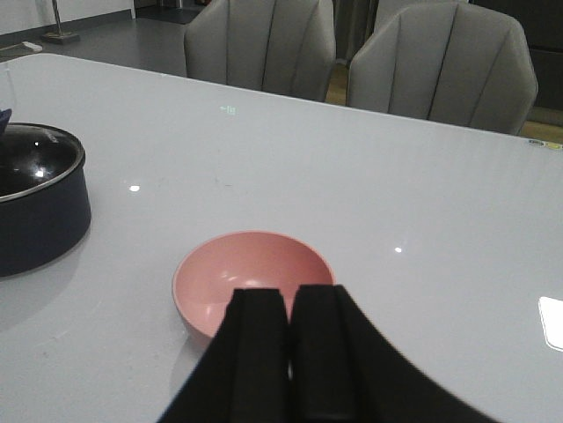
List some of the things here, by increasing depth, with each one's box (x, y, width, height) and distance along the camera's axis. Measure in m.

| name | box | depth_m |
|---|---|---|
| pink bowl | [172, 231, 162, 106] | 0.388 |
| black pot | [0, 110, 91, 166] | 0.408 |
| gray upholstered chair | [347, 2, 190, 132] | 1.173 |
| gray upholstered chair | [185, 0, 150, 100] | 1.348 |

